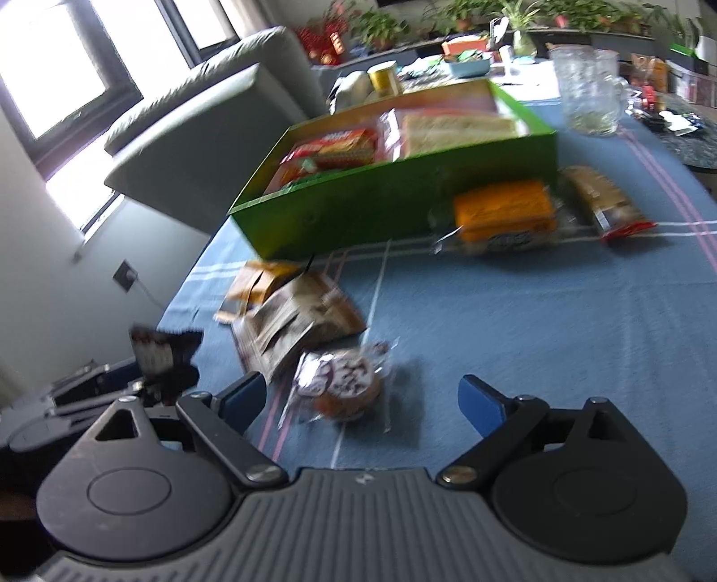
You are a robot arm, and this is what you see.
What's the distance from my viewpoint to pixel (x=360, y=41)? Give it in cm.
183.7 centimetres
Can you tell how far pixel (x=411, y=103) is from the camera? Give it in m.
0.350 metres
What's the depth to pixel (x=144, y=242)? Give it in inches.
41.9 inches
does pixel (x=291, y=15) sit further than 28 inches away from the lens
yes
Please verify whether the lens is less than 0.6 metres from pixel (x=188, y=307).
yes
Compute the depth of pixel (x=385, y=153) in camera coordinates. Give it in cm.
25.4 centimetres
